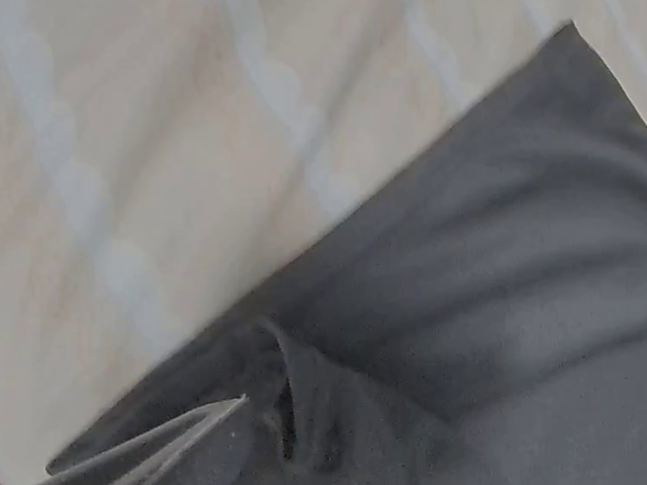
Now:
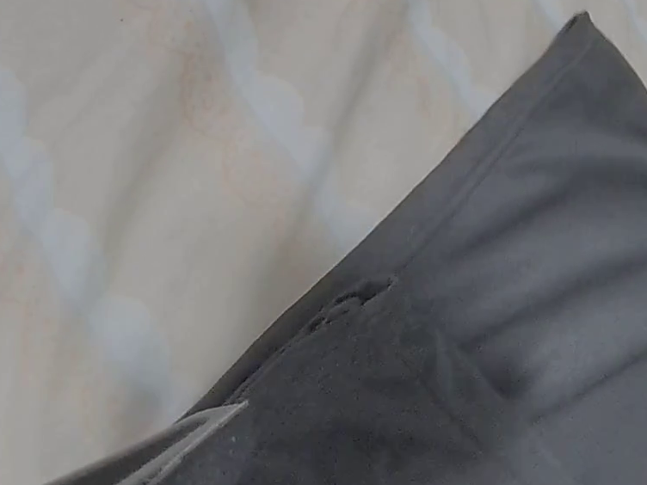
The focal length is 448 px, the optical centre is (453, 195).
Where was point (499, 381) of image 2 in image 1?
[467, 353]
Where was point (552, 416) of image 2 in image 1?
[518, 393]
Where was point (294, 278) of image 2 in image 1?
[283, 239]
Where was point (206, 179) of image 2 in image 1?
[211, 145]
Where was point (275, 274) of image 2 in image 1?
[266, 234]
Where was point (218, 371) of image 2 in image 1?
[207, 317]
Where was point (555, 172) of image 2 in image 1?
[532, 165]
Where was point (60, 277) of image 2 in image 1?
[73, 220]
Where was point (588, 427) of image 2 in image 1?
[553, 408]
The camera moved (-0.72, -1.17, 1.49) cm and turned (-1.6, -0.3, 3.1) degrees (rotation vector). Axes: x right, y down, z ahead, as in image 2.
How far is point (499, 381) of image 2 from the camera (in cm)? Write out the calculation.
Same point in image 1: (467, 353)
Lens distortion: too large to triangulate
Estimated depth ≈ 15.9 cm
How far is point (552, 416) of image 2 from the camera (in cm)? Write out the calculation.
Same point in image 1: (518, 393)
Lens distortion: too large to triangulate
Estimated depth ≈ 16.8 cm
